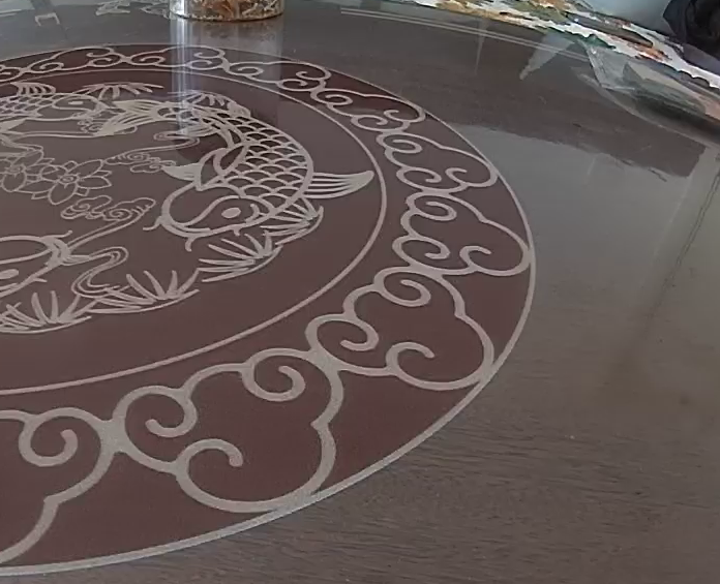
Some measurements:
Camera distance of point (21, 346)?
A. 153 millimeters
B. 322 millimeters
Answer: A.
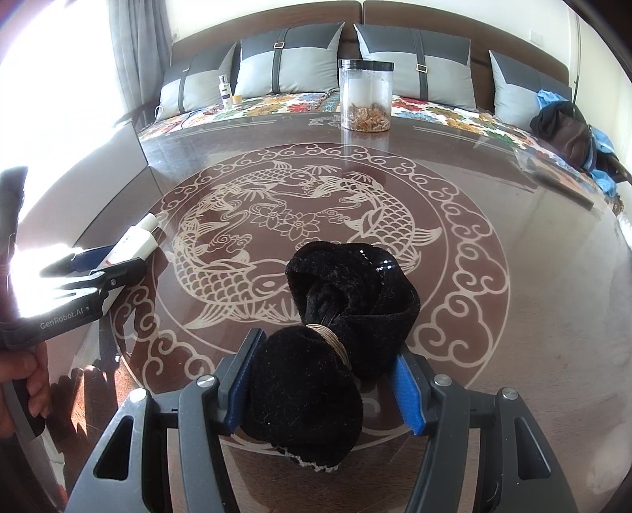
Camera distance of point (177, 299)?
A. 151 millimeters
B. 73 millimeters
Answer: A.
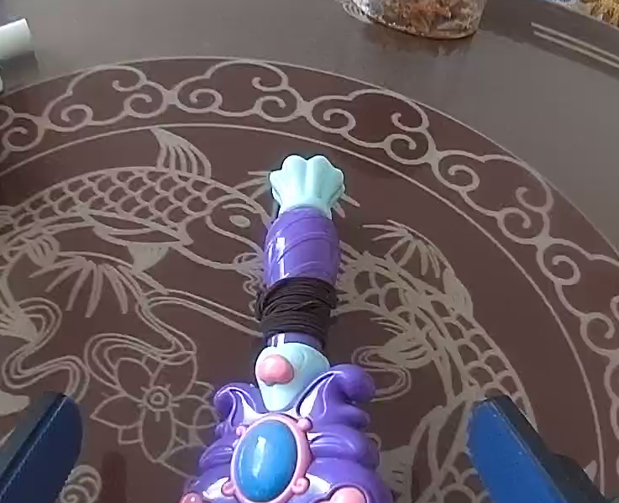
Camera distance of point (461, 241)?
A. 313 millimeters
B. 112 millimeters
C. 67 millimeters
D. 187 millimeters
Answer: D.
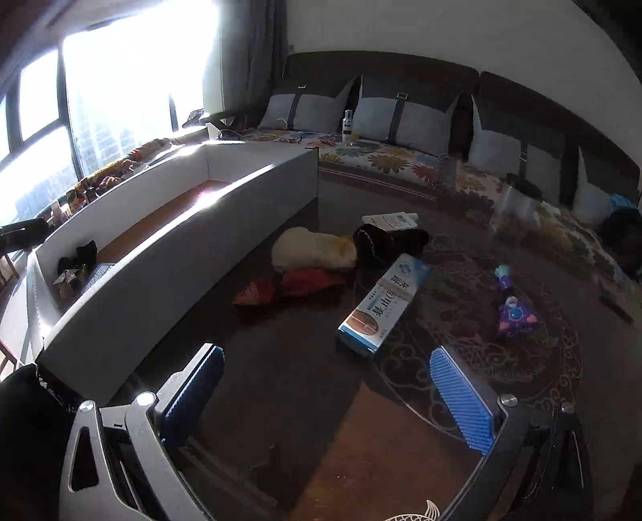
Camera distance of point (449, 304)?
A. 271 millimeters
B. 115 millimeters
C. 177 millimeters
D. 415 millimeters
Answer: A.
